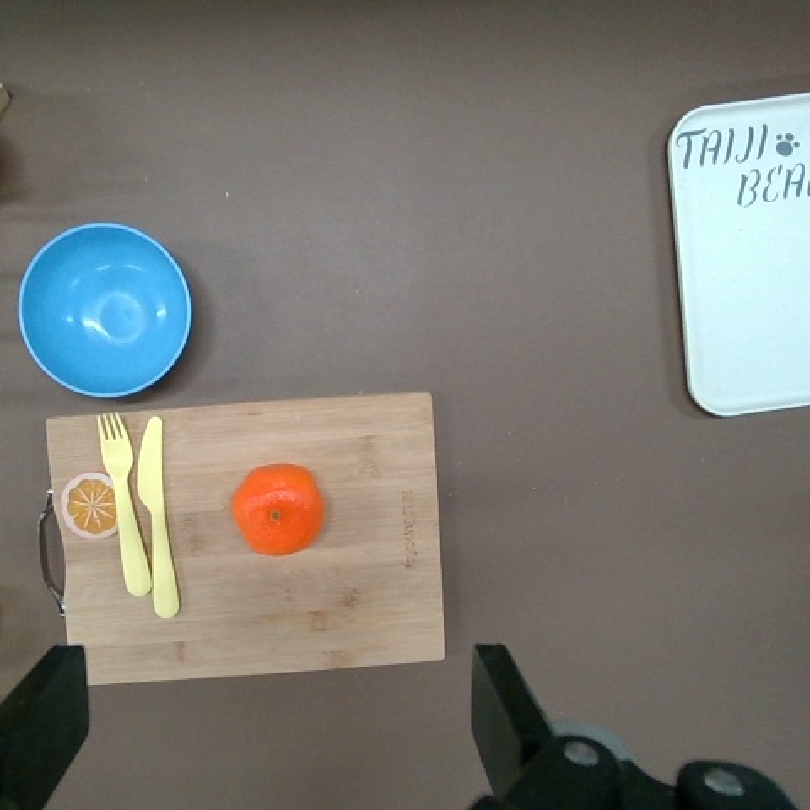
Edge to edge, the orange seen at [277, 505] spans 6.7 centimeters.
